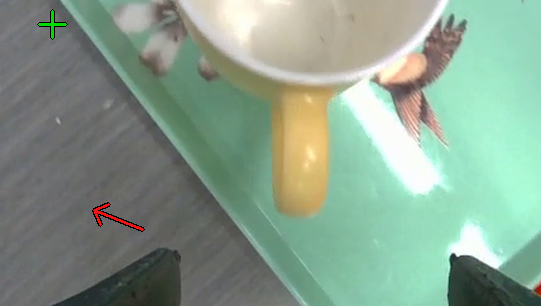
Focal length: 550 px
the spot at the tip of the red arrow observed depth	24 centimetres.
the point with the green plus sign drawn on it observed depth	25 centimetres.
